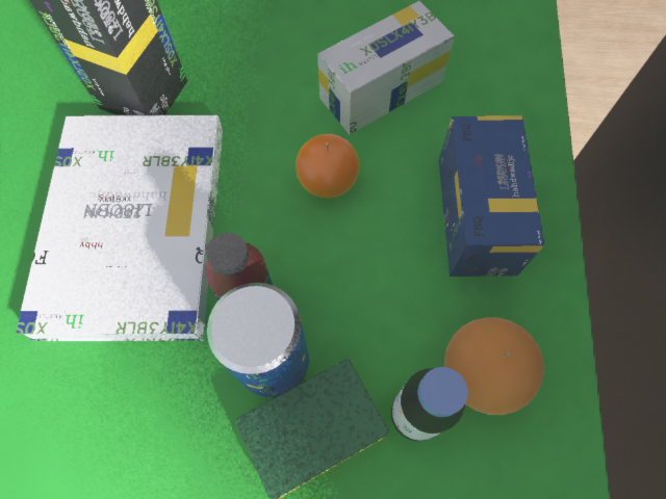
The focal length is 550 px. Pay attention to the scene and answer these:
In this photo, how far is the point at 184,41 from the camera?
64.1cm

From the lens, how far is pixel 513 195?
470 millimetres

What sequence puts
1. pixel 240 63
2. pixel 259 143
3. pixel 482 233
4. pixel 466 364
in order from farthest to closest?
pixel 240 63
pixel 259 143
pixel 482 233
pixel 466 364

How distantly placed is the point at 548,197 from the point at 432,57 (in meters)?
0.186

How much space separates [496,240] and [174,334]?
0.292m

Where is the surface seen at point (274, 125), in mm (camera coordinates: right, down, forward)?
(-64, -135, 593)

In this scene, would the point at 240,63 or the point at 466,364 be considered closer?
the point at 466,364

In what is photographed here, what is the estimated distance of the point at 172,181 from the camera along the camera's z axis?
53.7 cm

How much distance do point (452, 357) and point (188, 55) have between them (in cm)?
45.2

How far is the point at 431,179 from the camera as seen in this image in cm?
56.5

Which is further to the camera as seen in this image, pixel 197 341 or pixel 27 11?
pixel 27 11

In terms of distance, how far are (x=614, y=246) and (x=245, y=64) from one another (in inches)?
26.11

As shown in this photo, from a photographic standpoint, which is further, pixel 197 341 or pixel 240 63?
pixel 240 63

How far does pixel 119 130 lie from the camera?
0.561m

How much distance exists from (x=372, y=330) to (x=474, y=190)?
0.509ft

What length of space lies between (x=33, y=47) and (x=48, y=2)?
21.6 cm

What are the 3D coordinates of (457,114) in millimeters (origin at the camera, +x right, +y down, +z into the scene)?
(136, -147, 596)

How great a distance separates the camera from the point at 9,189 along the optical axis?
566 millimetres

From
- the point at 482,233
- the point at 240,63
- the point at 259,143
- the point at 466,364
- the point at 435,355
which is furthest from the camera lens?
the point at 240,63

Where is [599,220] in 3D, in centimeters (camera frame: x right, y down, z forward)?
(47.1, -5.1, 96.2)

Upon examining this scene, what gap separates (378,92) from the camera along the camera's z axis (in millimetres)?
551

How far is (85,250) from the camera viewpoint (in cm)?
50.9

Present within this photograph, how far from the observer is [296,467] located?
425 mm
